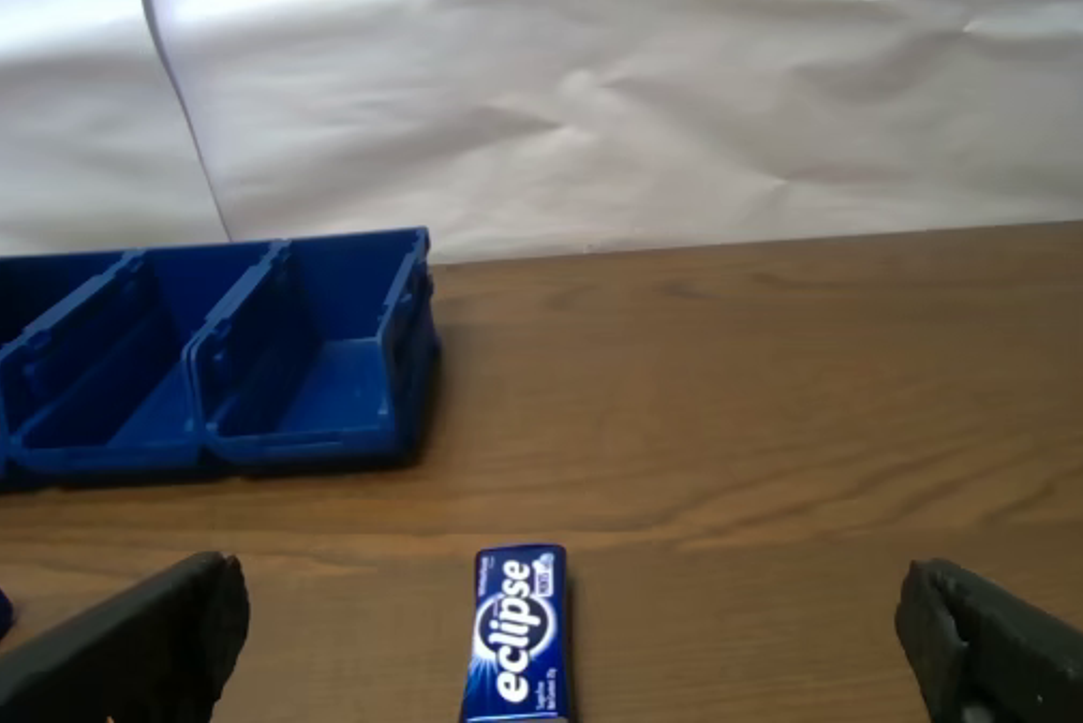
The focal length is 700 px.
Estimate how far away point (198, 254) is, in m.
0.472
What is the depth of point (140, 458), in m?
0.363
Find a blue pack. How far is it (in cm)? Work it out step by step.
Location: (520, 672)
Edge pixels: (475, 634), (567, 632)
Apparent size = sqrt((567 - 475)^2 + (634 - 632)^2) = 92 px
True size ≈ 3.5 cm
Depth = focal length * true size / apparent size = 700 * 3.5 / 92 = 26.6 cm
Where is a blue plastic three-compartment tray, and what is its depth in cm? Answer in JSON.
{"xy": [228, 357], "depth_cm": 37.2}
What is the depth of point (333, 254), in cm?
47.3
